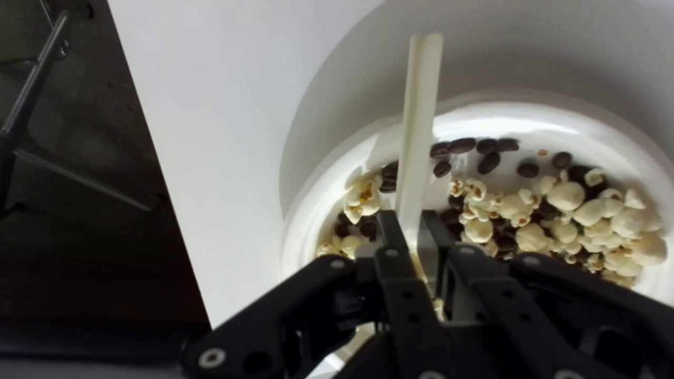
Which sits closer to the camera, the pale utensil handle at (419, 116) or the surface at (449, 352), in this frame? Closer: the surface at (449, 352)
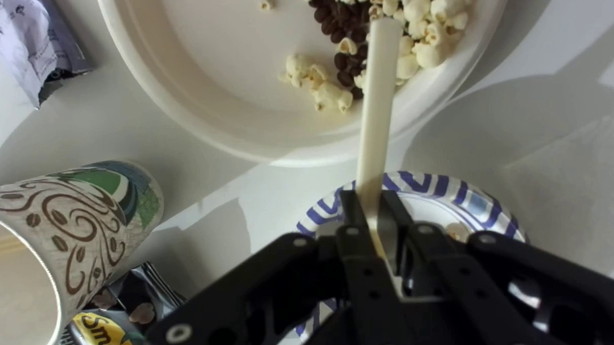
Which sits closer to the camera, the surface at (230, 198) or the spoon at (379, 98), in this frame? Closer: the spoon at (379, 98)
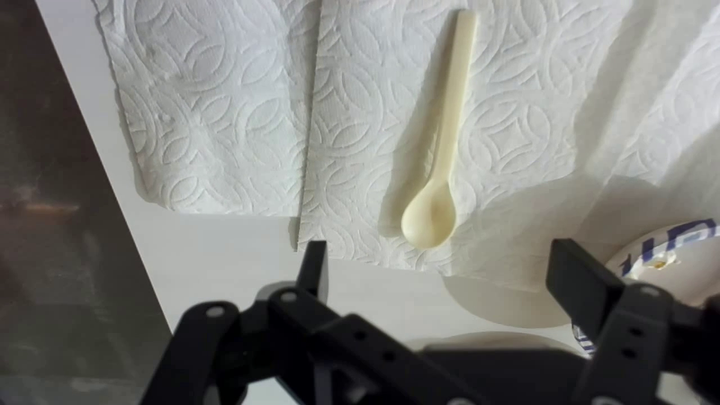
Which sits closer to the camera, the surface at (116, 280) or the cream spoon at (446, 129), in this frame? Closer: the cream spoon at (446, 129)
